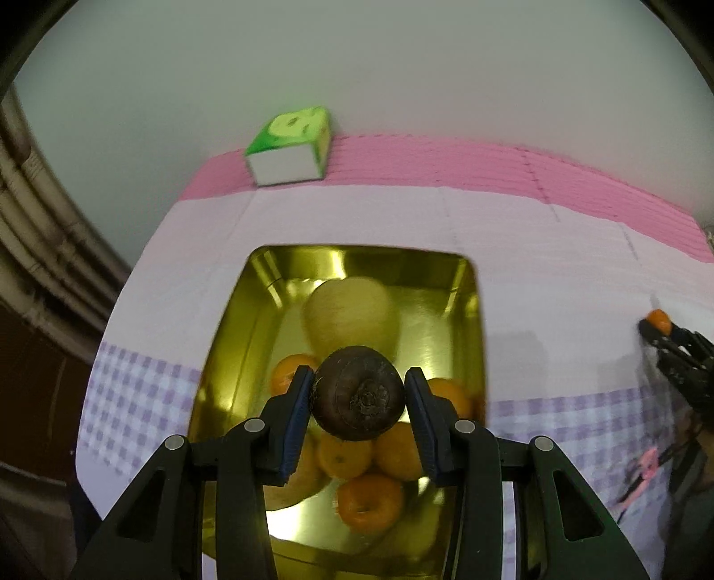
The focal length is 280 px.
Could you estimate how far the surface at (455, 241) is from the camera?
Approx. 25.5 centimetres.
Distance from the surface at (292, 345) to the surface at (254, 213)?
Approx. 18.3 centimetres.
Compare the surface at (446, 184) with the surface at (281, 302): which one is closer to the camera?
The surface at (281, 302).
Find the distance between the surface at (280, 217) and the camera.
Approx. 29.1 centimetres.
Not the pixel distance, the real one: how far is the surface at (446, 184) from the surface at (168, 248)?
Approx. 36.1 centimetres.
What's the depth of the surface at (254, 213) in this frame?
Approx. 29.9 centimetres.
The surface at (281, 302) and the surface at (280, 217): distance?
Approx. 11.8 centimetres.
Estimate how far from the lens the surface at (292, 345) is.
Approx. 20.4 centimetres.
